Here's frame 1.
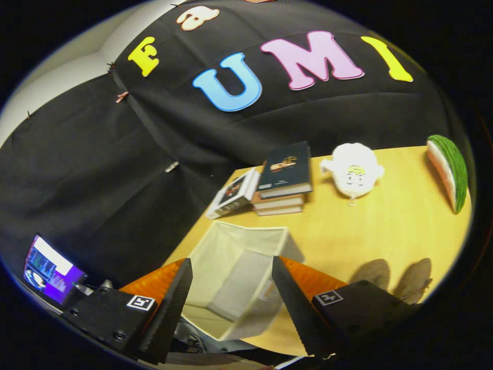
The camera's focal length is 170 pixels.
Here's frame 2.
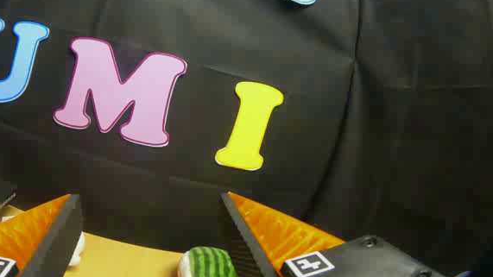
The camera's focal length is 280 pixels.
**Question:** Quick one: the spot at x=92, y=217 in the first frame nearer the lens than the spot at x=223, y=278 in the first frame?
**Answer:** no

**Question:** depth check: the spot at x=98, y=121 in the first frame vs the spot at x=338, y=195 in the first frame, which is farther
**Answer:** the spot at x=98, y=121 in the first frame

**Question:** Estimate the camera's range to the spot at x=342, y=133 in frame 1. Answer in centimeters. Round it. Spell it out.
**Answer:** sixty-four centimetres

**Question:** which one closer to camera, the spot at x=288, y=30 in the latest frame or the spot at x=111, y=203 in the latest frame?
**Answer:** the spot at x=111, y=203 in the latest frame

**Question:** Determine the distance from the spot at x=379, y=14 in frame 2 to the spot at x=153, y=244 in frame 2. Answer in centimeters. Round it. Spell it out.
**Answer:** one hundred thirty centimetres

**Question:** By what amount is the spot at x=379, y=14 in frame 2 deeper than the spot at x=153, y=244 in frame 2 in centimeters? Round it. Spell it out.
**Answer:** fourteen centimetres

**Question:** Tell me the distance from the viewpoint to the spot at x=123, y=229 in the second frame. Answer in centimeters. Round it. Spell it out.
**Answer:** eighty-two centimetres

